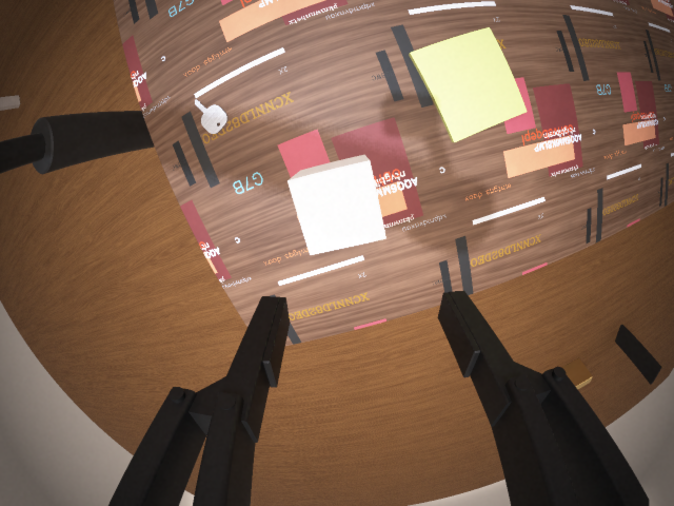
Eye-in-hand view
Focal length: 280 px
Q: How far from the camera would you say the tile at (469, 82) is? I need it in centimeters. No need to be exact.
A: Roughly 21 centimeters.
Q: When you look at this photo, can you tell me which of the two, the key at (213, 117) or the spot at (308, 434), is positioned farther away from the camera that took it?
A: The spot at (308, 434) is farther.
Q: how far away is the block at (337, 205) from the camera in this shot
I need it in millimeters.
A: The block at (337, 205) sits about 209 millimeters away.
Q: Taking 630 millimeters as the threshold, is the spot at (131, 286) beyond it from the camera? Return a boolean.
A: True
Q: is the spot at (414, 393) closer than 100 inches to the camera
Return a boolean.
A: True
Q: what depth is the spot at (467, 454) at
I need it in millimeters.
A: The depth is 1931 millimeters.
